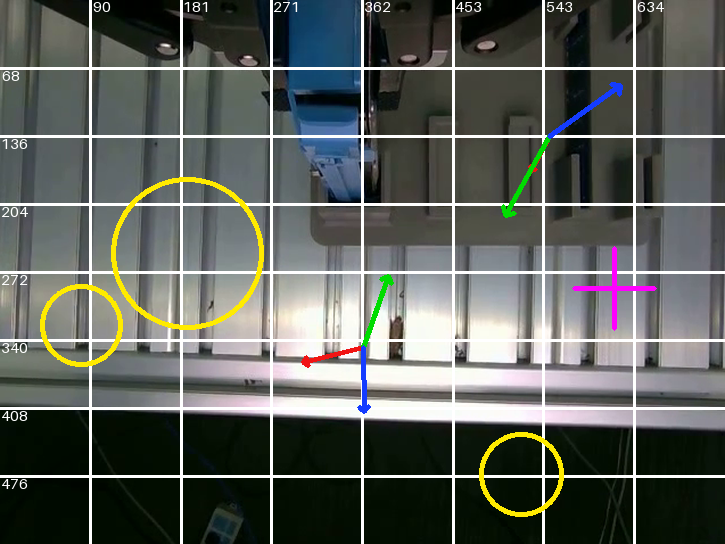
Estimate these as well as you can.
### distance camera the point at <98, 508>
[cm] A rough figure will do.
about 114 cm

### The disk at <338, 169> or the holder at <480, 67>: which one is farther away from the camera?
the holder

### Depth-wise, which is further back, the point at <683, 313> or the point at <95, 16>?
the point at <683, 313>

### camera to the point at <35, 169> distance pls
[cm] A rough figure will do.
about 29 cm

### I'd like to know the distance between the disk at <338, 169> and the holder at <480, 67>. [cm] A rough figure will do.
about 15 cm

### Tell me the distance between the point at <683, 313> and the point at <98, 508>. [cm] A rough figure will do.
about 135 cm

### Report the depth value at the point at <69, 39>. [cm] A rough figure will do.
about 29 cm

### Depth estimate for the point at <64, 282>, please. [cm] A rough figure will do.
about 29 cm

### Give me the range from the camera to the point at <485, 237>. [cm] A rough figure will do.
about 27 cm

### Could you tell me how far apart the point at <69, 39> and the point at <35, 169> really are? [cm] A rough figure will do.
about 9 cm

